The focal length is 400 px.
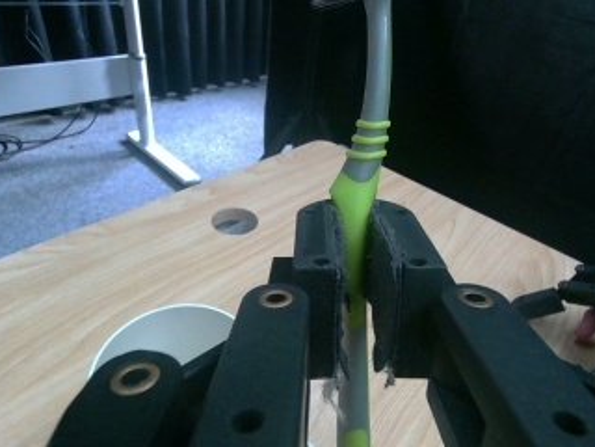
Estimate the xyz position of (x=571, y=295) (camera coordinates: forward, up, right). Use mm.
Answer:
(334, -62, 236)

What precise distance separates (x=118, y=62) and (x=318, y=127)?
0.744 metres

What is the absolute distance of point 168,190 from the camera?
1457 mm

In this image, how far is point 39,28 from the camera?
5.211ft

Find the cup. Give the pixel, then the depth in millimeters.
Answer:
(164, 338), 219 millimeters

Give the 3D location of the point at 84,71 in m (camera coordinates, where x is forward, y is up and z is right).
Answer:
(1.374, 0.511, -0.716)

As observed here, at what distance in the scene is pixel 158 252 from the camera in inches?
15.20

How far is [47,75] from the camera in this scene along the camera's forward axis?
130.9cm

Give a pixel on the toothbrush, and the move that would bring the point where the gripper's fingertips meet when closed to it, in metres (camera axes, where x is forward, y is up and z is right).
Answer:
(357,200), offset (-0.011, 0.012, 0.000)

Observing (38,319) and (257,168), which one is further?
(257,168)

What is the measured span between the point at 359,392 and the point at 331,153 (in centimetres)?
51.8

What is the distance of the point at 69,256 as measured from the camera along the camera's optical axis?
1.210 feet

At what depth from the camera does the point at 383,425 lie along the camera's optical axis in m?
0.268

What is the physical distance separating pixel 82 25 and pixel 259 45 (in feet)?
3.362

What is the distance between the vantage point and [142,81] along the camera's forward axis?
1487 mm

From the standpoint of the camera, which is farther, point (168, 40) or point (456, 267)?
point (168, 40)

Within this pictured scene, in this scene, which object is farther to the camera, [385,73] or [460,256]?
[460,256]

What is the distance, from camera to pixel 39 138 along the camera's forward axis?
5.436 ft
